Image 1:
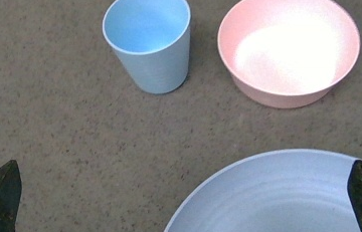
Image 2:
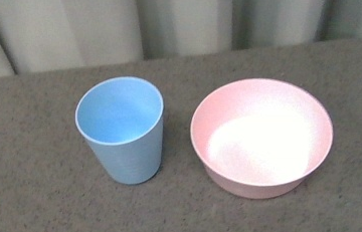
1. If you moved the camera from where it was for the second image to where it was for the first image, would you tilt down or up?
down
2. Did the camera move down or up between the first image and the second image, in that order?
up
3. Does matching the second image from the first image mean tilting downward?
no
